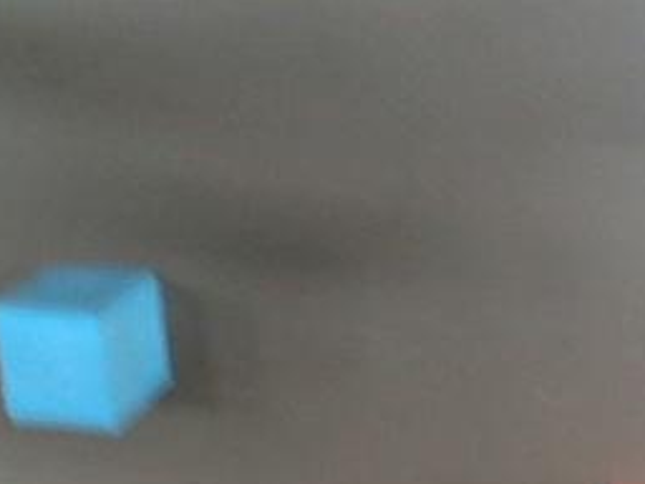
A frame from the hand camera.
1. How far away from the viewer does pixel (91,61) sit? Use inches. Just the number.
19.4
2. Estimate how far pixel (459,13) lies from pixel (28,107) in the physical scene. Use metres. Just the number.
0.224
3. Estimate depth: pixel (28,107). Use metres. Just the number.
0.511
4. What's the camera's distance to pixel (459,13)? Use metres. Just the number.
0.428
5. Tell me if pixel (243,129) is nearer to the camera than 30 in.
yes
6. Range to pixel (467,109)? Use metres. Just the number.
0.439
